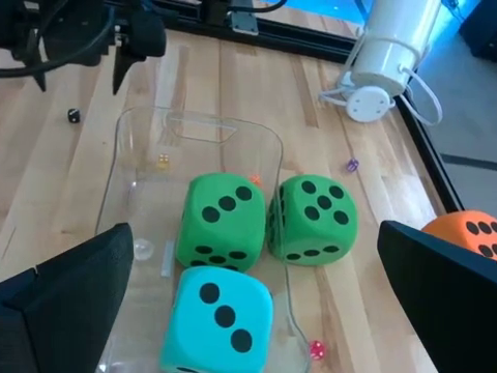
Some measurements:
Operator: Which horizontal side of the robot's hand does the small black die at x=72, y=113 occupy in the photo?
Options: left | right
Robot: left
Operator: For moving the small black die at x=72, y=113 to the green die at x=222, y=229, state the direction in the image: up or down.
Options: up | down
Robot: down
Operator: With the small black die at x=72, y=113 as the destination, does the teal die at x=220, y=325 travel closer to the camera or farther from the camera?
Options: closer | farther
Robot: farther
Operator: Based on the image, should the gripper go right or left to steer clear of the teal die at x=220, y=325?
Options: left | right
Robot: right
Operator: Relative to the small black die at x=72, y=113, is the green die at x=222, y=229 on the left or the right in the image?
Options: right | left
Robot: right
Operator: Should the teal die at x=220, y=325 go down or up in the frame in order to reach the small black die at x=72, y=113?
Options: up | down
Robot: up
